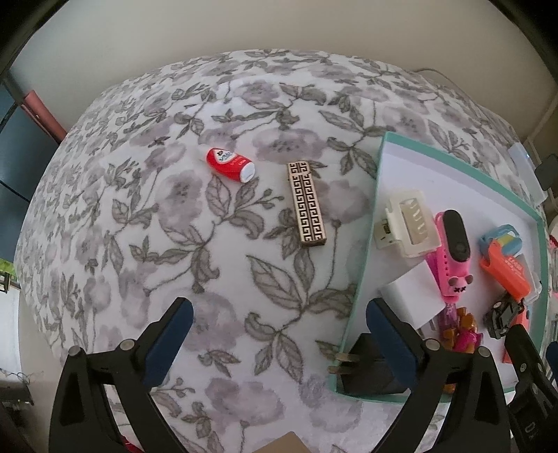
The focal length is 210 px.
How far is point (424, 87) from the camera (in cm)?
23.9
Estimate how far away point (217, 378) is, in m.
0.151
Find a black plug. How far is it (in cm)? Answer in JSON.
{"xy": [369, 369], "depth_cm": 10.5}
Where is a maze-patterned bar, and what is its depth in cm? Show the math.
Location: (307, 204)
Edge pixels: (294, 206), (318, 201)
Span in pixels = √((318 − 294)² + (206 − 201)²) = 25 px
Real span ≈ 2.1 cm
Distance = focal length × real span / span in pixels = 210 × 2.1 / 25 = 17.6 cm
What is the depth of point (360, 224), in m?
0.181
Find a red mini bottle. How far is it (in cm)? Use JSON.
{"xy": [230, 165], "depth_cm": 19.3}
